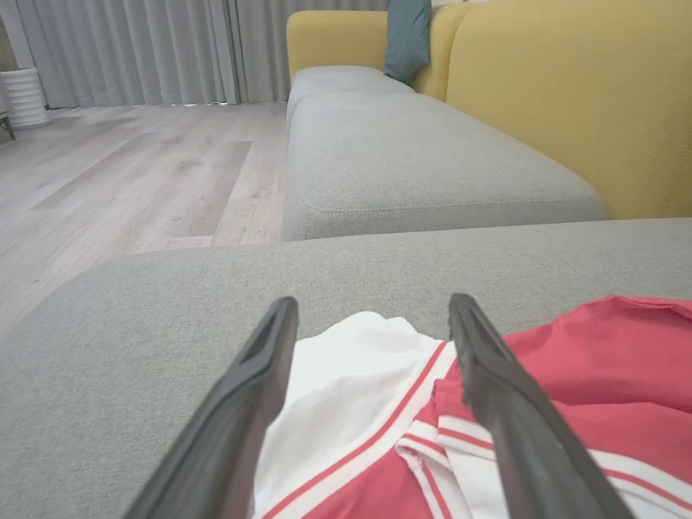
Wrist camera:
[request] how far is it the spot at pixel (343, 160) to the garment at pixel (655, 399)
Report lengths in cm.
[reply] 61.5
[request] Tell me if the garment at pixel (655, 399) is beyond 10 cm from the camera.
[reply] yes
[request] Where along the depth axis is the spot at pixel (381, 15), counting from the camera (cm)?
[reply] 252.8
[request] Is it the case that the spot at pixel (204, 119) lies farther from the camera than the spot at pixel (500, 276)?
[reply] yes
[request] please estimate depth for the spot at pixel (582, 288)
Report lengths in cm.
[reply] 31.4
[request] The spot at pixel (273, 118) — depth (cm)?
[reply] 288.3
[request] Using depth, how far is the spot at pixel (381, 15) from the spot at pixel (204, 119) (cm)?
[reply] 139.9
